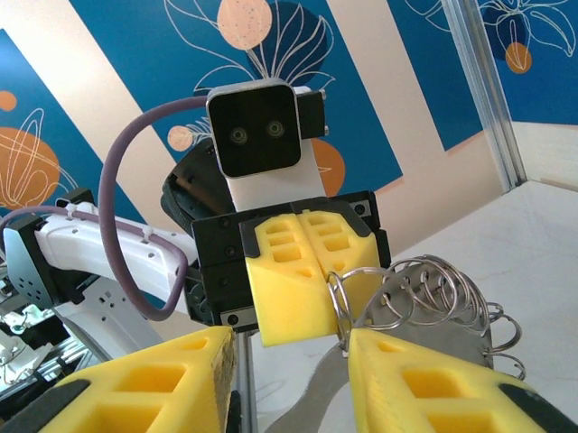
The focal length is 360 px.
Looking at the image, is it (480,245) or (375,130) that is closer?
(480,245)

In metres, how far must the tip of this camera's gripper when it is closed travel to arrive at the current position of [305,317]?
0.019

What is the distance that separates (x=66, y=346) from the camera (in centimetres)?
120.3

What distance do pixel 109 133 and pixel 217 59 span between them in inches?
9.94

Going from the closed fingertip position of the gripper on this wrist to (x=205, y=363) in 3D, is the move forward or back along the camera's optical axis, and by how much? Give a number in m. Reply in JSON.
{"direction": "back", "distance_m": 0.024}

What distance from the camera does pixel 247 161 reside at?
0.576ft

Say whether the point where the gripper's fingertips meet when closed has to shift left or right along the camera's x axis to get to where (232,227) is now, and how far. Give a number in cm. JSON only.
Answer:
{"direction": "left", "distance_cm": 2.9}

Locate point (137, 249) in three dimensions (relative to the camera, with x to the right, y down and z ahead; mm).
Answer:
(-140, 31, 333)

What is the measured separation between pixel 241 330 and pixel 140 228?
0.726 ft

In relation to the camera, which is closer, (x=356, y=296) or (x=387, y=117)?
(x=356, y=296)

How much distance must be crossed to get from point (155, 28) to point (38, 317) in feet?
3.254

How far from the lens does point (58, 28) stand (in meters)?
0.620

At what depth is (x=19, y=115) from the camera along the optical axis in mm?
654

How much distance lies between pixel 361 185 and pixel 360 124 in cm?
13.3

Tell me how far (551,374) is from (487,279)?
0.193 meters

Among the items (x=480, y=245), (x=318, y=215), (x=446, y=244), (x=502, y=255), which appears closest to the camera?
(x=318, y=215)

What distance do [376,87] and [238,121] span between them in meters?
0.640

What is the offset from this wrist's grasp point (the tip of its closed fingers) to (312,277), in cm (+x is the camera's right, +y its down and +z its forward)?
(0.7, -1.4, 2.1)

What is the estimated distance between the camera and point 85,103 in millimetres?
662

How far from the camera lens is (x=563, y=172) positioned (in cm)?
69.6

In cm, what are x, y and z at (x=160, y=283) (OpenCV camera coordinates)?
(-11.4, 6.0, 31.8)

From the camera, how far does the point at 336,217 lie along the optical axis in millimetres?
154

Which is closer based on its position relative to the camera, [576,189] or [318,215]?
[318,215]

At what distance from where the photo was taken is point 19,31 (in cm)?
61.4

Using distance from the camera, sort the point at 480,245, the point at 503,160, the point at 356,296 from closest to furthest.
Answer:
1. the point at 356,296
2. the point at 480,245
3. the point at 503,160

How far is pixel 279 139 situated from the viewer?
0.573 ft

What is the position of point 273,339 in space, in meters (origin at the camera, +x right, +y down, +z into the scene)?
(-0.005, 0.042, 0.121)
